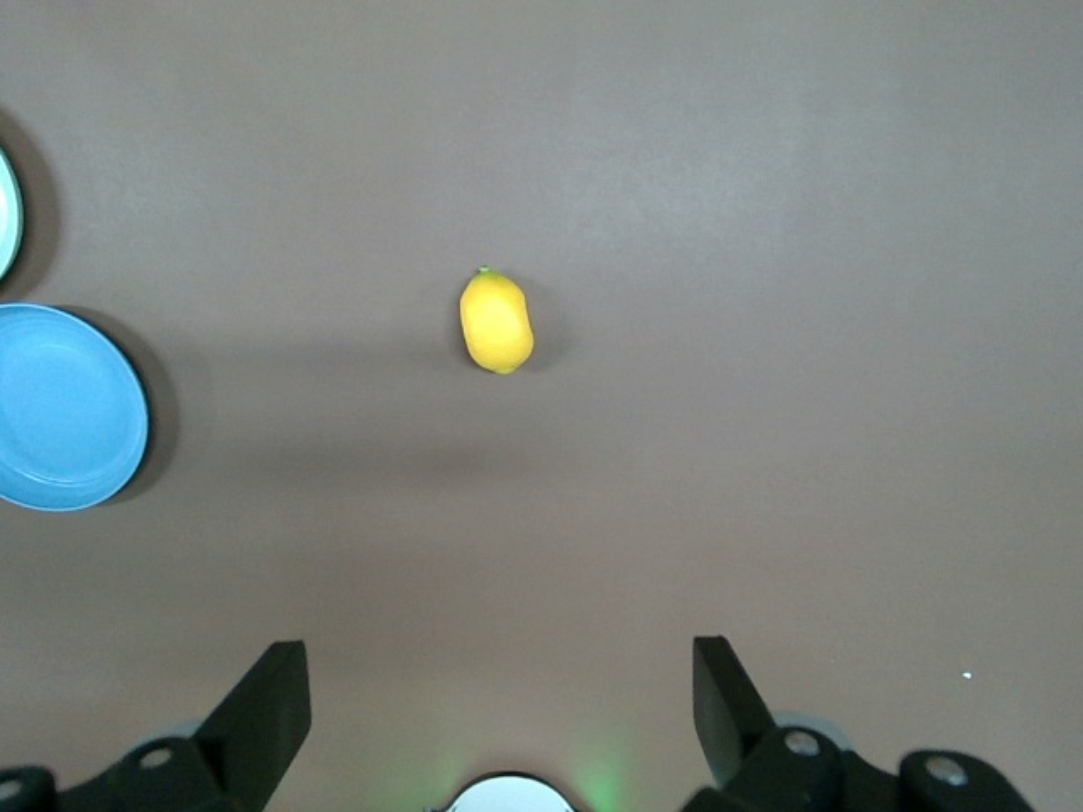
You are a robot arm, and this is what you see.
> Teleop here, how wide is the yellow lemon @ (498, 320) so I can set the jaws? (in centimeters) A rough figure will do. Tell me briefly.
My estimate is 6 centimeters.
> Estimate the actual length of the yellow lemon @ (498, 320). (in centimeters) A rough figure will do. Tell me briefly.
Maybe 9 centimeters.
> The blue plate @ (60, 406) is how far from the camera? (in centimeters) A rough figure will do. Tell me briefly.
About 61 centimeters from the camera.
